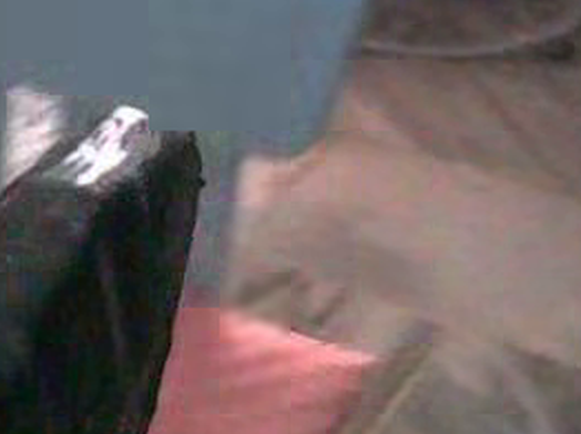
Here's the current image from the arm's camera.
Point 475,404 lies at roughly 101.9 cm from the camera.
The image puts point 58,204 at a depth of 7.9 cm.
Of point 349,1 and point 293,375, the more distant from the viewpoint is point 293,375.
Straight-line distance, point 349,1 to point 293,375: 24.9 cm.
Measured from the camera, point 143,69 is 59.8 cm away.
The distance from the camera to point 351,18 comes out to 53.5 cm.
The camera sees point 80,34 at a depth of 60.1 cm.
